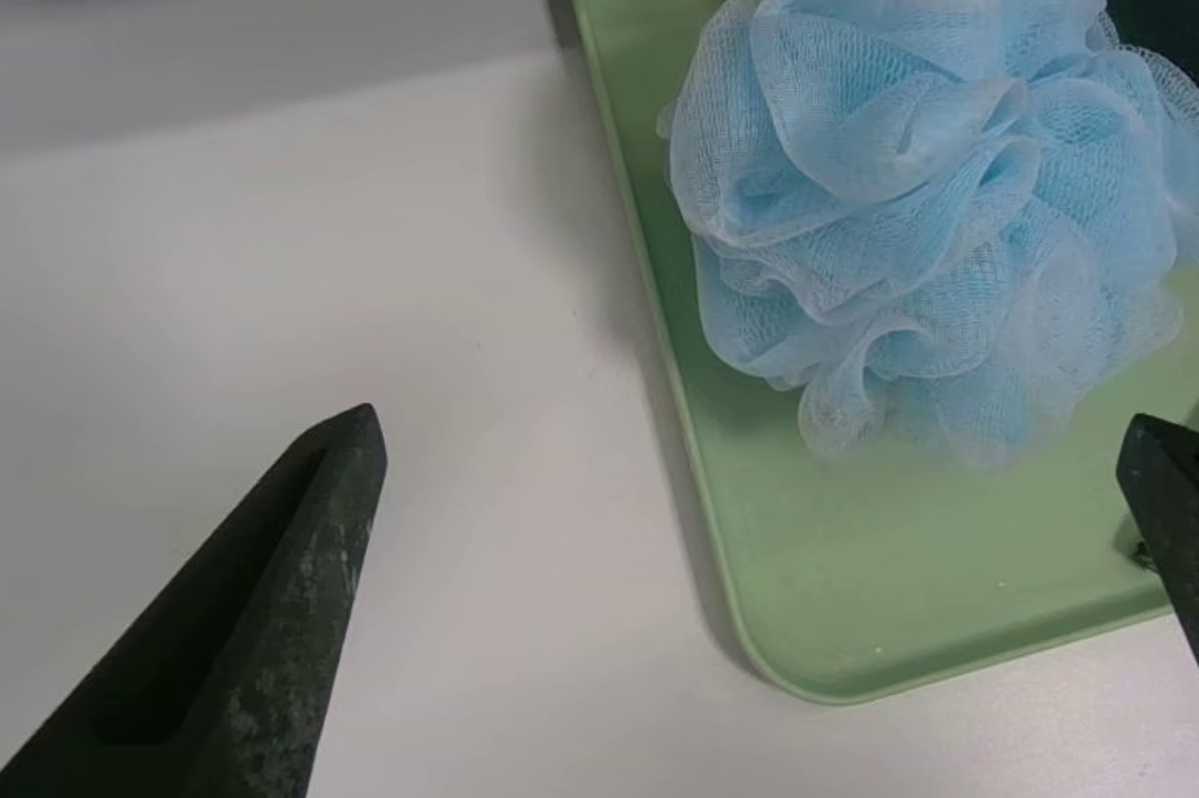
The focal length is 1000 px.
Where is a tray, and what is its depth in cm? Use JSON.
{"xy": [921, 588], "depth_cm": 31.6}
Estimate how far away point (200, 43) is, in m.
0.31
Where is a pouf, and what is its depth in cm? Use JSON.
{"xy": [936, 186], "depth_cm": 21.3}
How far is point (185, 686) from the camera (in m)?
0.08
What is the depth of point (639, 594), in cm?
30.9
